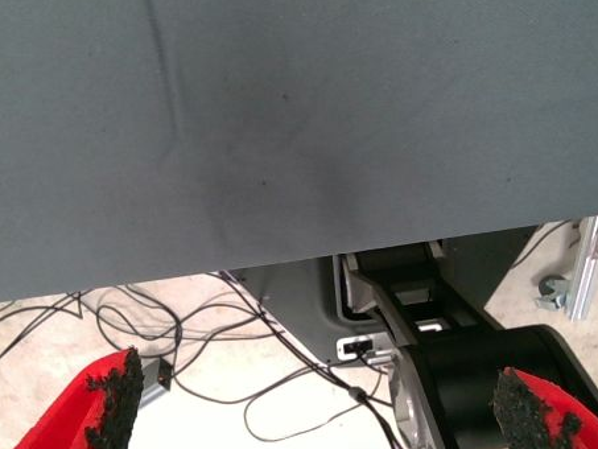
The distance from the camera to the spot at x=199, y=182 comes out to 0.23 m.
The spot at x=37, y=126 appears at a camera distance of 0.21 m.
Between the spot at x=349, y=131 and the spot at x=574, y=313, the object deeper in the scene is the spot at x=574, y=313.
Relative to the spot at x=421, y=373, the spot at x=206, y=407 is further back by 1.02 m.
